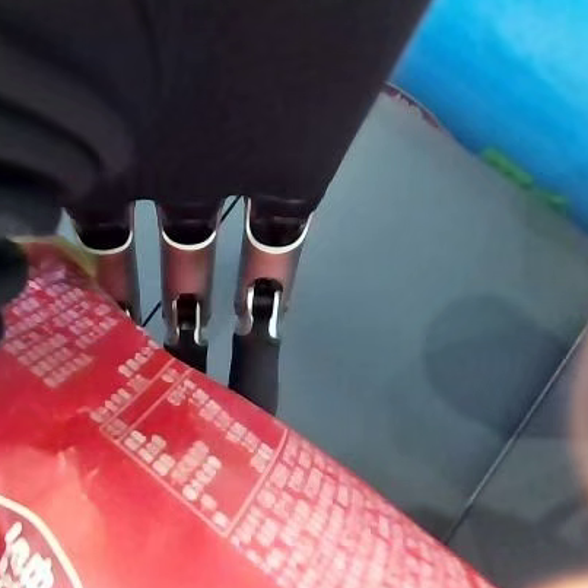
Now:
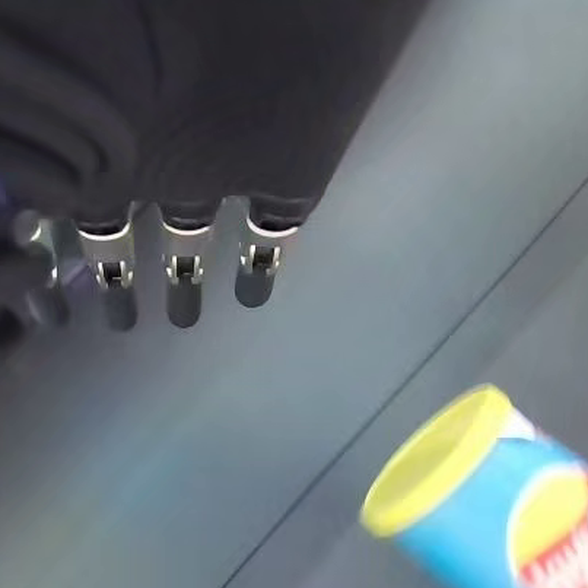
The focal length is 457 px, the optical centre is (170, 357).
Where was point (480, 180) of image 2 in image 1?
out of view
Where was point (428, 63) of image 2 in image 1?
out of view
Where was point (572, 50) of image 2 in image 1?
out of view
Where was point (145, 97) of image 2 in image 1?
on the gripper
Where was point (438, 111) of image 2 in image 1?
out of view
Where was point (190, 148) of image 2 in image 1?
on the gripper
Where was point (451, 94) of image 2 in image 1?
out of view
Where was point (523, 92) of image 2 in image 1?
out of view
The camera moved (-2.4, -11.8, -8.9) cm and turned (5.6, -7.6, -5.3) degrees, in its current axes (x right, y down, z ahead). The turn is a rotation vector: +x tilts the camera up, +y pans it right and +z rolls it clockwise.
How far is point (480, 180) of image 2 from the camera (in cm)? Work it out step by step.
Same point in image 1: out of view, so can't triangulate
Depth by eye ≈ 35.8 cm
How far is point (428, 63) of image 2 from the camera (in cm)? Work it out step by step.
Same point in image 1: out of view, so can't triangulate
Depth by eye ≈ 38.0 cm
